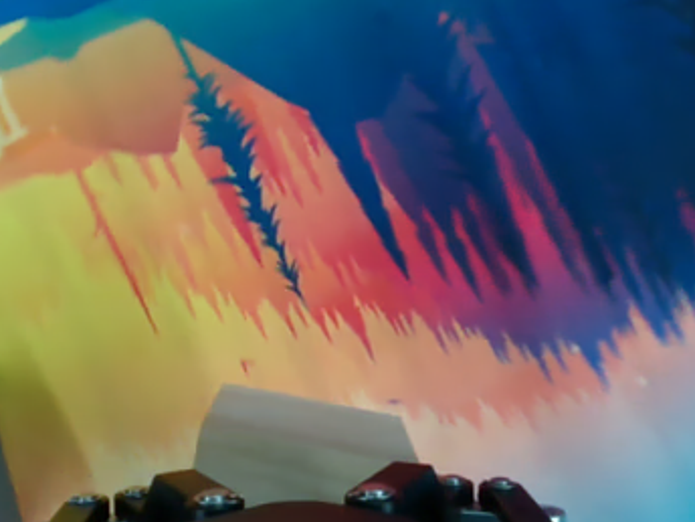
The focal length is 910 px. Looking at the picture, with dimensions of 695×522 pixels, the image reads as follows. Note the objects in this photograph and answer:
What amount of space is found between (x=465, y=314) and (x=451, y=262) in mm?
21

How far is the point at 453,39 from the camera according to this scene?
1.139 feet

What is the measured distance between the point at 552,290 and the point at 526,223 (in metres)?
0.028

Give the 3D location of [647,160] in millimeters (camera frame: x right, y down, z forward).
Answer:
(114, -38, 355)

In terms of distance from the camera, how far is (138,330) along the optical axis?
14.04 inches

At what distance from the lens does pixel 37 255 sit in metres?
0.352

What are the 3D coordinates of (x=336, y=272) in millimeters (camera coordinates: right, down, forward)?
(-4, 4, 357)

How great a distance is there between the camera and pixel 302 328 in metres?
0.359

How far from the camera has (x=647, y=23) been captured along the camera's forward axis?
0.349 meters

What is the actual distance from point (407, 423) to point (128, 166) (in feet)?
0.488

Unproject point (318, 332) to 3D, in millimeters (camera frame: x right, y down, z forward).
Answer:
(-12, 28, 360)

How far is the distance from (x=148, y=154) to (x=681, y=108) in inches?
8.04

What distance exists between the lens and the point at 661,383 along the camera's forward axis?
0.364 m

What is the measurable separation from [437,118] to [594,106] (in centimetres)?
6.0

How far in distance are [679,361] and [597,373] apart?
0.032 m

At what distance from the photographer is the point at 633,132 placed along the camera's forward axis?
353mm

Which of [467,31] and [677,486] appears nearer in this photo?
[467,31]

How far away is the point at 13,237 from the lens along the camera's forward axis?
0.351 metres

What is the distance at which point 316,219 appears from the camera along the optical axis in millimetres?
354
